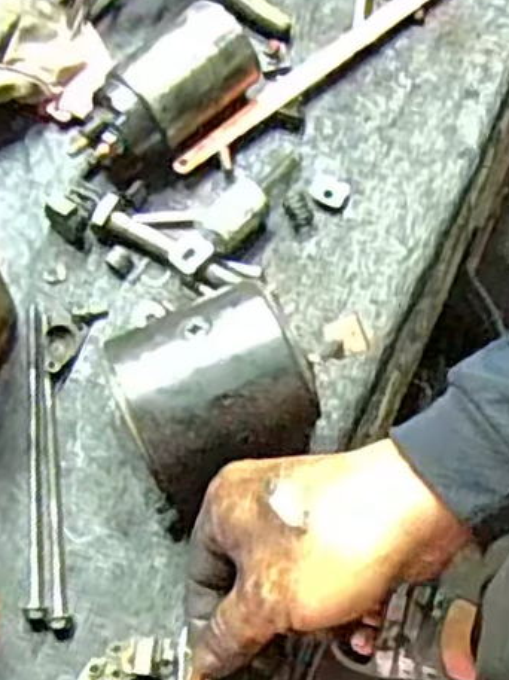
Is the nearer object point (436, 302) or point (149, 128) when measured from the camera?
point (149, 128)

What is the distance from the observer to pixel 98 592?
18.71 inches

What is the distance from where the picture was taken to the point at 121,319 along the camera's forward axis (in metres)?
0.52

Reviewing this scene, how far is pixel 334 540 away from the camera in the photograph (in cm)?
37.0

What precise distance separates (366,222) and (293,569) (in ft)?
0.77

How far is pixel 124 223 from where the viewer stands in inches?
20.70

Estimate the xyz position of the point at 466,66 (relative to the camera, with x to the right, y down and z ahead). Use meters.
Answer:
(0.127, -0.164, 0.571)

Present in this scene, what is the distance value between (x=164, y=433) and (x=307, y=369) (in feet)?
0.24

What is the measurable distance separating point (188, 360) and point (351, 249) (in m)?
0.14

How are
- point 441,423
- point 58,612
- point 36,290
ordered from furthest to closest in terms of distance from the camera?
point 36,290 > point 58,612 > point 441,423

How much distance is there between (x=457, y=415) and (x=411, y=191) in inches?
8.55

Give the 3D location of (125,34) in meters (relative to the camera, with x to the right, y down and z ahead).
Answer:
(-0.077, -0.182, 0.572)

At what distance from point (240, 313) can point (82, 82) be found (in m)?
0.19

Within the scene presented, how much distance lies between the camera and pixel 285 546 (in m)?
0.38

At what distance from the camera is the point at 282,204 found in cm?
54.3

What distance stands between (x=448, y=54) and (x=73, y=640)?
392mm

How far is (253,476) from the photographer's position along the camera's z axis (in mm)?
398

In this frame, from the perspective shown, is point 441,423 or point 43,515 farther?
point 43,515

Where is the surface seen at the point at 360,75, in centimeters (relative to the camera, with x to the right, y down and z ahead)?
(6.4, -15.8, 57.1)

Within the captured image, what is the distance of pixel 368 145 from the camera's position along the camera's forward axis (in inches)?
21.95

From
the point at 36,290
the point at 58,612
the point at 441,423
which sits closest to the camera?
the point at 441,423

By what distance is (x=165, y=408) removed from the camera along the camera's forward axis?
0.43 metres

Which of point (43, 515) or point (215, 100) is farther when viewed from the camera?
point (215, 100)
